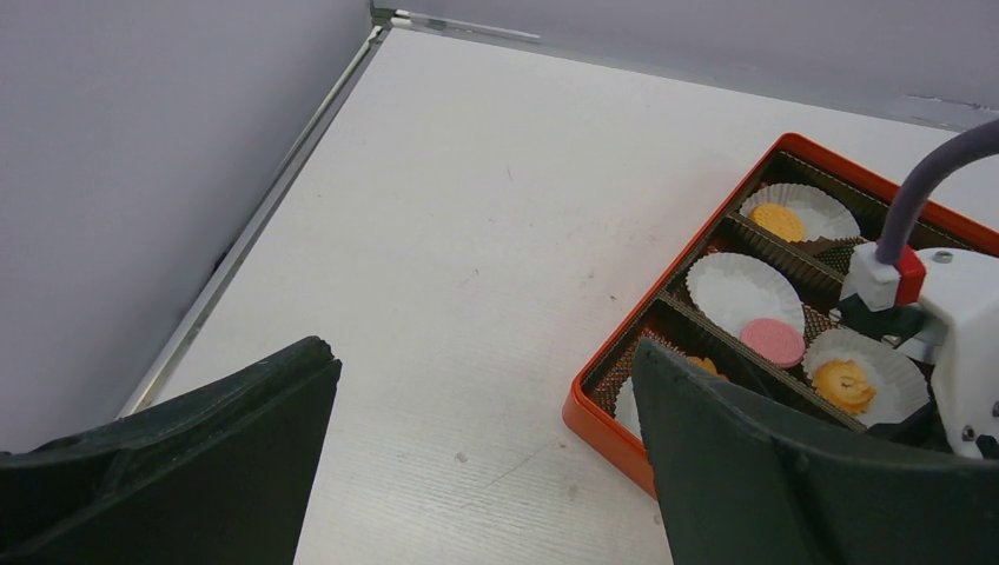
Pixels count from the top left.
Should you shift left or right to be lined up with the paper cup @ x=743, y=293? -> Confirmed: right.
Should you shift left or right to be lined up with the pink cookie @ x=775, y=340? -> Confirmed: right.
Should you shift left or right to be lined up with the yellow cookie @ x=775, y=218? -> Confirmed: right.
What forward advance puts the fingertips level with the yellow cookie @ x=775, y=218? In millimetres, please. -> I'd say 251 mm.
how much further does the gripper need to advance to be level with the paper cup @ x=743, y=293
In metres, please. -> It's 0.18 m.
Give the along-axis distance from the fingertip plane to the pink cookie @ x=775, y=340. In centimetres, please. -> 13 cm.
